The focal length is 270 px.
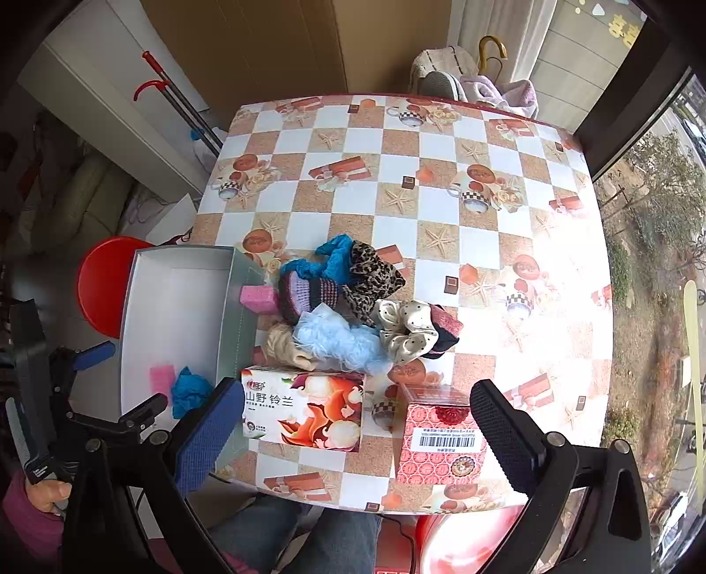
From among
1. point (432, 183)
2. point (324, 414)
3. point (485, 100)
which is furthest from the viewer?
point (485, 100)

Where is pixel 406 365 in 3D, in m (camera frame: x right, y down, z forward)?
(0.069, 0.087, 0.358)

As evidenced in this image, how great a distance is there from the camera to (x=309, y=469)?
13.31 inches

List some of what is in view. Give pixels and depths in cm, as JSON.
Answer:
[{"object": "box", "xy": [177, 309], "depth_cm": 40.0}, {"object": "leopard scrunchie", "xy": [373, 276], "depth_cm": 32.6}, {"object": "red carton", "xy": [441, 437], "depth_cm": 19.9}, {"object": "blue cloth", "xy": [329, 261], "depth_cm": 34.1}, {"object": "tissue pack", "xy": [305, 409], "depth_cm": 29.6}, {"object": "table", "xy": [397, 146], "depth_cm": 41.8}]

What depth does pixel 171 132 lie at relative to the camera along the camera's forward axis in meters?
0.761

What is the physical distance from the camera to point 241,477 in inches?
13.38

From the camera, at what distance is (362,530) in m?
0.378

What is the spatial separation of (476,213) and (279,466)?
0.496m

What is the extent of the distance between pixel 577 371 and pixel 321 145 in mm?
592

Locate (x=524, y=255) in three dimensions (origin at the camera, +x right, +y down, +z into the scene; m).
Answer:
(0.268, -0.073, 0.368)

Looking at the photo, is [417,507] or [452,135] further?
[452,135]

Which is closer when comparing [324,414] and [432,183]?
[324,414]

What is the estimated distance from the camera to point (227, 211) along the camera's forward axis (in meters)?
0.426

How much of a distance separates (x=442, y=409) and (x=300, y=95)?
0.871 metres

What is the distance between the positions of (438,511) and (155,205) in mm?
1698

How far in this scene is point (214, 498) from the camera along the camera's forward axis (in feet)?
2.769

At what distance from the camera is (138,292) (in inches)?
13.21

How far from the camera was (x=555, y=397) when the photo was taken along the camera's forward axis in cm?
32.5
